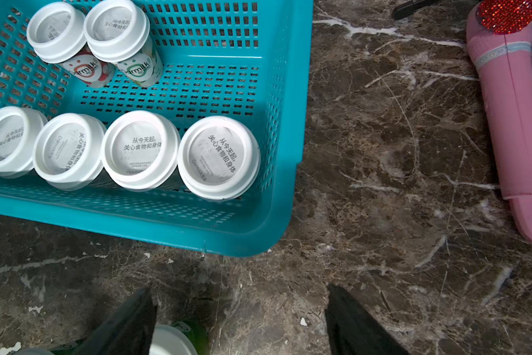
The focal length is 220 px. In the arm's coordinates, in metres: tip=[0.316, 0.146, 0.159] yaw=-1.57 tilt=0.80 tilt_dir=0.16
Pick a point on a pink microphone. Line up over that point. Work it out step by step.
Pink microphone: pixel (499, 53)
Where the gripper would land: (261, 267)
Error right in the image ≈ 0.246 m
Error up in the image ≈ 0.192 m
Image right, in the arm's axes = (cos(yaw), sin(yaw)) = (cos(-1.57), sin(-1.57)) = (0.001, -1.000)
Image up, in the arm's axes = (-sin(yaw), cos(yaw)) = (1.000, 0.001)
Move = error right × image right + error up × image up = 0.246 × (0.001, -1.000) + 0.192 × (1.000, 0.001) = (0.192, -0.246) m
Target = tip + move = (0.316, 0.146) + (0.192, -0.246) = (0.508, -0.100) m
Distance to move = √(0.192² + (-0.246)²) = 0.312 m
Lined up before the move (within 0.02 m)? 0.312 ≥ 0.02, so no
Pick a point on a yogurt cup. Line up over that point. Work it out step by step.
Yogurt cup: pixel (56, 37)
Where the gripper would land: (261, 267)
Error right in the image ≈ -0.232 m
Error up in the image ≈ 0.238 m
Image right, in the arm's axes = (cos(yaw), sin(yaw)) = (cos(-1.57), sin(-1.57)) = (0.001, -1.000)
Image up, in the arm's axes = (-sin(yaw), cos(yaw)) = (1.000, 0.001)
Move = error right × image right + error up × image up = -0.232 × (0.001, -1.000) + 0.238 × (1.000, 0.001) = (0.238, 0.232) m
Target = tip + move = (0.316, 0.146) + (0.238, 0.232) = (0.554, 0.378) m
Distance to move = √(0.238² + 0.232²) = 0.332 m
Lined up before the move (within 0.02 m)? 0.332 ≥ 0.02, so no
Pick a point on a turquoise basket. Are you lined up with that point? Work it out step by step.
Turquoise basket: pixel (230, 16)
Where the gripper would land: (261, 267)
Error right in the image ≈ -0.025 m
Error up in the image ≈ 0.258 m
Image right, in the arm's axes = (cos(yaw), sin(yaw)) = (cos(-1.57), sin(-1.57)) = (0.001, -1.000)
Image up, in the arm's axes = (-sin(yaw), cos(yaw)) = (1.000, 0.001)
Move = error right × image right + error up × image up = -0.025 × (0.001, -1.000) + 0.258 × (1.000, 0.001) = (0.258, 0.025) m
Target = tip + move = (0.316, 0.146) + (0.258, 0.025) = (0.574, 0.171) m
Distance to move = √(0.258² + 0.025²) = 0.259 m
Lined up (within 0.02 m)? 0.259 ≥ 0.02, so no
